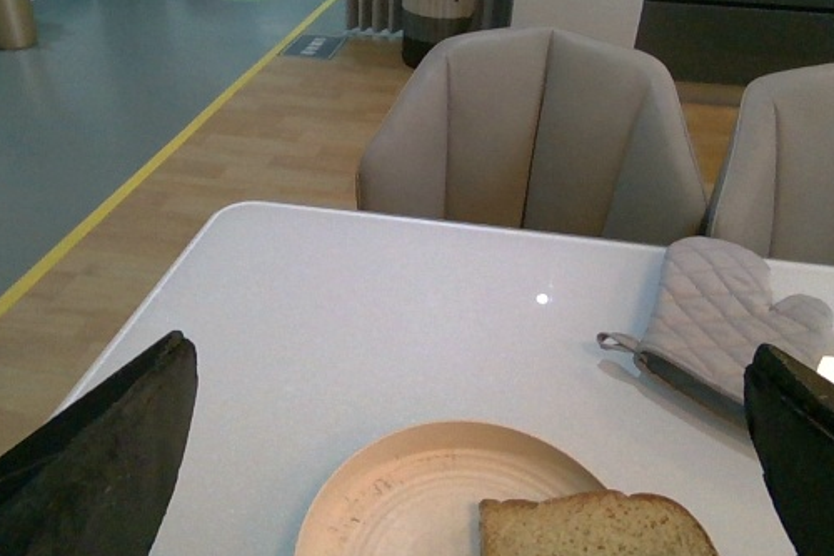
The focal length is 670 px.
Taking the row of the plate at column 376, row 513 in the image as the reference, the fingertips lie above it.
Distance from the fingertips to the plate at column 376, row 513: 39.8 cm.
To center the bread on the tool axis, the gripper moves 11.2 cm to the right and 30.4 cm down.
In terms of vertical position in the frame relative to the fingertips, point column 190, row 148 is further up.
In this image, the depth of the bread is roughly 39.9 cm.
